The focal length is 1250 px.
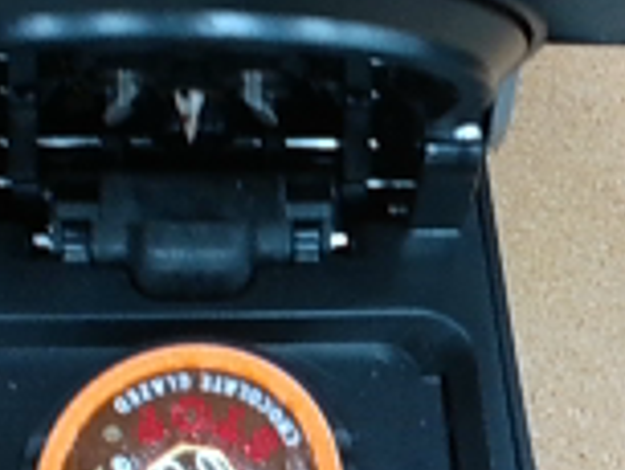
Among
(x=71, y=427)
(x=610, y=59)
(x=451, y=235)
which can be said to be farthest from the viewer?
(x=610, y=59)

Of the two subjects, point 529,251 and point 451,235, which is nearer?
point 451,235

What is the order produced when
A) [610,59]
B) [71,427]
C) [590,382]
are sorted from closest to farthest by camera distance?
[71,427] < [590,382] < [610,59]

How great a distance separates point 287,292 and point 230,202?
2.0cm

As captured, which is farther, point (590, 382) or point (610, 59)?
point (610, 59)

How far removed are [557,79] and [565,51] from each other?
2.0cm

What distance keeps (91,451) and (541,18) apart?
0.329ft

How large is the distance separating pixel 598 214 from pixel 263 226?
0.369 m

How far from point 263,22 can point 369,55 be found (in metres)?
0.016

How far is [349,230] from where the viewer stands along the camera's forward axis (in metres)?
0.244

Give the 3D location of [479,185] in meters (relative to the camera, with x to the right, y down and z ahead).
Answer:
(0.034, -0.010, 0.250)

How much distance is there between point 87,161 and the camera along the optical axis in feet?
0.792

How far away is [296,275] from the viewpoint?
0.237 metres

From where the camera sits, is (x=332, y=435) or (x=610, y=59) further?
(x=610, y=59)

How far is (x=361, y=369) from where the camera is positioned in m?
0.238

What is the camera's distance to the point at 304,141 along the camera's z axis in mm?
249

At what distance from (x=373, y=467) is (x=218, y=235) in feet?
0.166

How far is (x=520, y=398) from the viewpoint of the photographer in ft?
0.748

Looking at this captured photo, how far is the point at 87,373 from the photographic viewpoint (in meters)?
0.233

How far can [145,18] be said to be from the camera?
143 millimetres

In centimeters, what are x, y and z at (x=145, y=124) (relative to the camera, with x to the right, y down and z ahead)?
(-3.2, -2.1, 23.5)

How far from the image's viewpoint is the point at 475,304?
236 millimetres

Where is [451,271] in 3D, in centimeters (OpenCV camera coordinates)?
(2.7, 0.7, 23.9)
